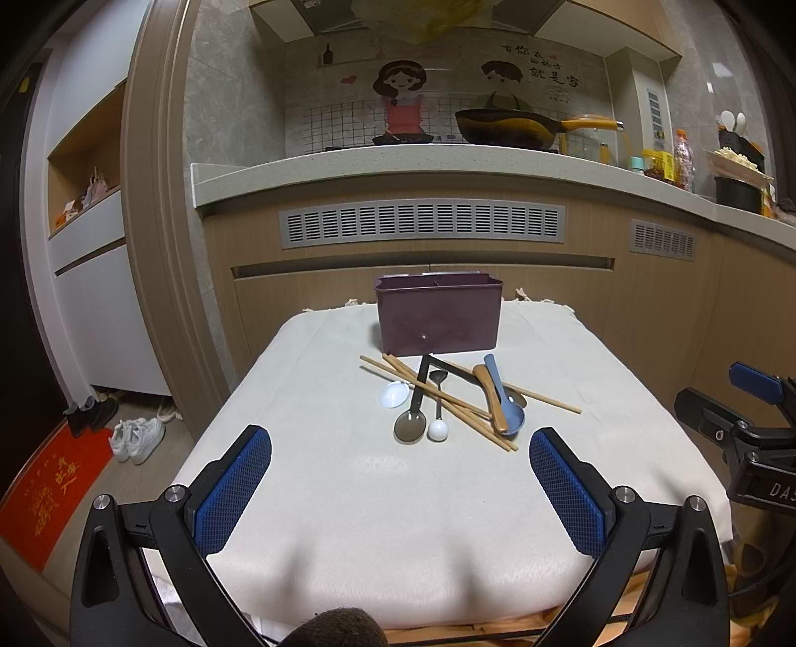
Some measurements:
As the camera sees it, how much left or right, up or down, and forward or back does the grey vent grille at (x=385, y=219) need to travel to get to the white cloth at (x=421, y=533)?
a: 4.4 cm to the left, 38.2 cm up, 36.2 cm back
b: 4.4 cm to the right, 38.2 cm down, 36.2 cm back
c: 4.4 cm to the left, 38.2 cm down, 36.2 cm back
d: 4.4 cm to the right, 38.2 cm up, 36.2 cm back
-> b
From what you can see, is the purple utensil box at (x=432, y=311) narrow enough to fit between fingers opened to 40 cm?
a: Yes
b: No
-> a
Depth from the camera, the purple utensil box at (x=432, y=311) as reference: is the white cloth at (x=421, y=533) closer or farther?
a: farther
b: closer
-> b
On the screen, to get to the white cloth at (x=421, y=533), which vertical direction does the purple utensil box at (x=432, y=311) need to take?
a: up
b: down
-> b
